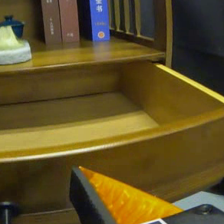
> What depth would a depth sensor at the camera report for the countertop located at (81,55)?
15.2 in
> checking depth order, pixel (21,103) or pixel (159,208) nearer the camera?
Pixel (159,208)
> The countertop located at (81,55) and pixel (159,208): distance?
12.8 in
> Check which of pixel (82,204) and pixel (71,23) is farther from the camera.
Pixel (71,23)
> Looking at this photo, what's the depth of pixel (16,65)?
13.1 in
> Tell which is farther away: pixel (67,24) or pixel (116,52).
Pixel (67,24)
